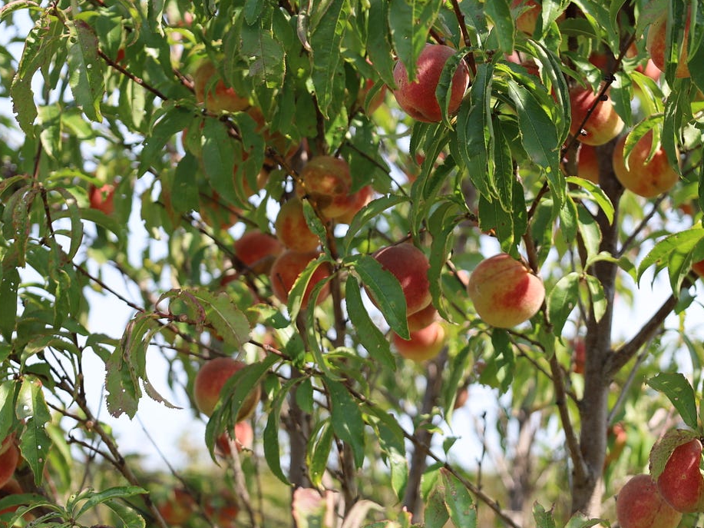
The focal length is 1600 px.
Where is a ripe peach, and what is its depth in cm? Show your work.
Position in the image: (685, 473)
Endpoints: (685, 441), (688, 512)
Size in the image = √((688 - 685)² + (512 - 441)²) = 71 px
Physical size ≈ 6.8 cm
Distance from the camera = focal length × physical size / size in the image = 1600 × 6.8 / 71 = 153.2 cm
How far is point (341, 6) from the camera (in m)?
1.310
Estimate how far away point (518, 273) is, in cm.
172.8
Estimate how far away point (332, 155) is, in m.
1.869
